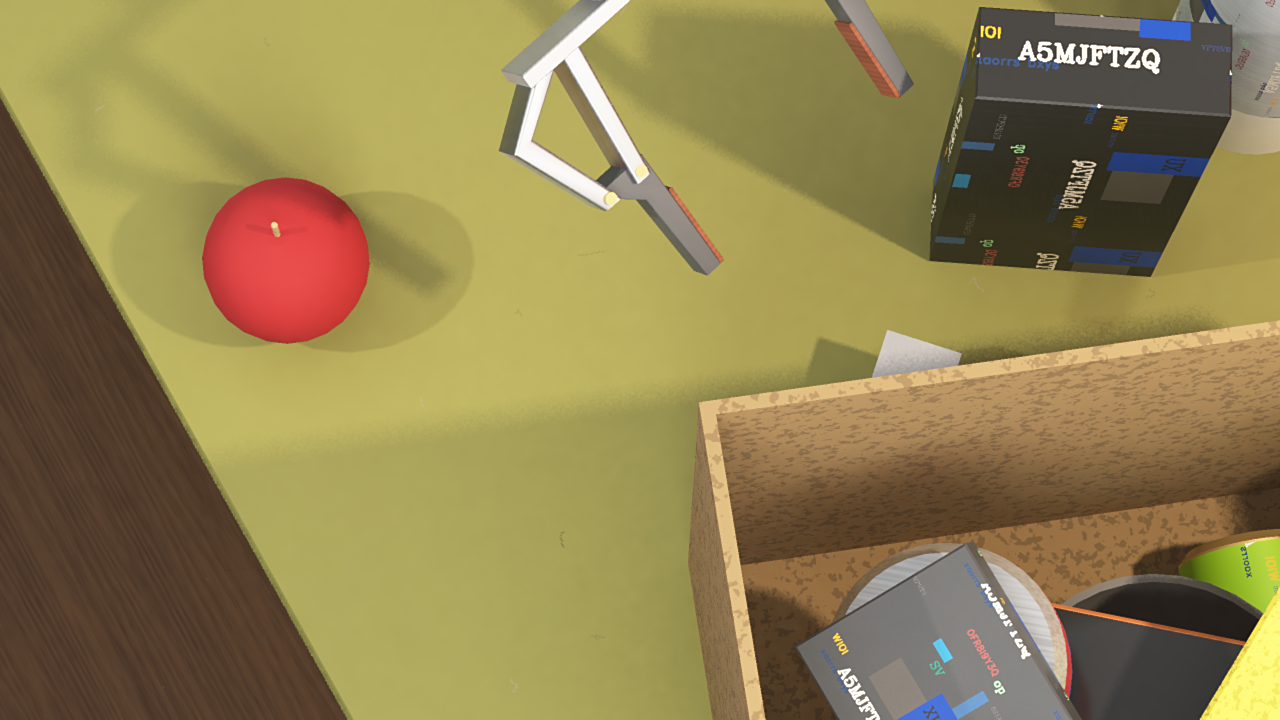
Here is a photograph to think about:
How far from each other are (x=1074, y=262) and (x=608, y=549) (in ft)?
0.74

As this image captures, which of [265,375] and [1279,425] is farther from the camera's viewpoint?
[265,375]

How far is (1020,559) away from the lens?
116.5 centimetres

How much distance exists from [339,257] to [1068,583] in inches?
12.50

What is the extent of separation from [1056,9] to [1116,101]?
20.8 centimetres

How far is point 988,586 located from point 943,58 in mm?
327

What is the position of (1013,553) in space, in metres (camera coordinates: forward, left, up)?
(1.165, -0.149, -0.077)

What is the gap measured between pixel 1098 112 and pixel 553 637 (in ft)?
0.99

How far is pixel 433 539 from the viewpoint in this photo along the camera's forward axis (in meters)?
1.17

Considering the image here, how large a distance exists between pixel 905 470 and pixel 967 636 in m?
0.10

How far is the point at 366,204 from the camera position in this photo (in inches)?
47.80

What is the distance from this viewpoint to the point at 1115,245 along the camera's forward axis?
1172 millimetres

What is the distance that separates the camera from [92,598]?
1921 millimetres

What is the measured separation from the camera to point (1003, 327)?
47.16 inches

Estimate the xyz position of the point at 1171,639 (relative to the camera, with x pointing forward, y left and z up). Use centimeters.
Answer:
(104.2, -19.0, -10.0)

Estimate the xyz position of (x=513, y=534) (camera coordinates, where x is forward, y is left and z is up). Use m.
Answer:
(1.171, 0.051, -0.070)

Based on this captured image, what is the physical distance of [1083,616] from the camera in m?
1.05

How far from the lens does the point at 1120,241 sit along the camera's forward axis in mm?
1167

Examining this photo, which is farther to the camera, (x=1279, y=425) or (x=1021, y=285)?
(x=1021, y=285)

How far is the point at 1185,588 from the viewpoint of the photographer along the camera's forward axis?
107.7cm

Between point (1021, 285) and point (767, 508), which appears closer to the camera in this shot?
point (767, 508)
